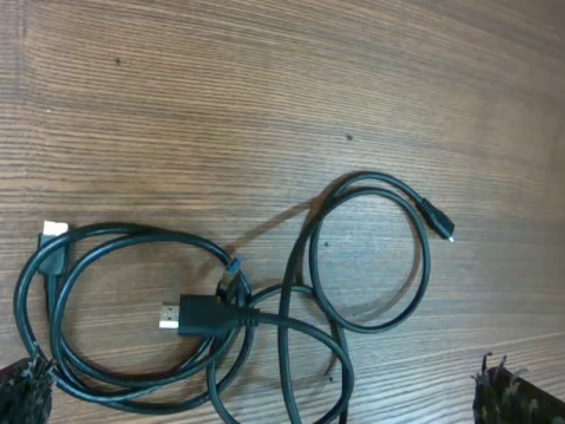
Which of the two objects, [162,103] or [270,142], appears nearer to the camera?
[162,103]

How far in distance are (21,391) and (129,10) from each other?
21.3cm

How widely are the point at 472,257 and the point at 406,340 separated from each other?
0.316 ft

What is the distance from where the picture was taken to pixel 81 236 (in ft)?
0.75

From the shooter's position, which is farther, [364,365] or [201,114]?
[364,365]

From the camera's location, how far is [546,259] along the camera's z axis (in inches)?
17.54

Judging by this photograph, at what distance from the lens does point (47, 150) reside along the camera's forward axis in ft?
0.74

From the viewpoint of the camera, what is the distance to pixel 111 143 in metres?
0.24

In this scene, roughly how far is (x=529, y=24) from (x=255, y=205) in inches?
11.93

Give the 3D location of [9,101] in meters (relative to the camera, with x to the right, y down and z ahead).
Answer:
(-0.133, -0.054, 0.215)

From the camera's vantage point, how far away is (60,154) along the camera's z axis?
0.23 m

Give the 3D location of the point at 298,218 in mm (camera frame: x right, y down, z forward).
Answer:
(10, 4, 302)

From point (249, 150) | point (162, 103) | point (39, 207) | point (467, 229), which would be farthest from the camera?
point (467, 229)

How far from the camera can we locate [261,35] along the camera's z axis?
277 millimetres

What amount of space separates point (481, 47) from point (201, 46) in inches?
9.42

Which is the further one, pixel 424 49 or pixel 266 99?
pixel 424 49

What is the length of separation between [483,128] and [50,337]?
0.36 meters

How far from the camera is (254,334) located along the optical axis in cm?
29.3

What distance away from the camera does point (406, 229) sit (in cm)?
35.1

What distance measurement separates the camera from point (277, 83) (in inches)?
11.22

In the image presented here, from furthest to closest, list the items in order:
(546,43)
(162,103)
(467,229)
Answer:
(546,43) > (467,229) > (162,103)

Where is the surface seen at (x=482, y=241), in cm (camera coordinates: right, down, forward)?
(17.5, 2.6, 39.7)
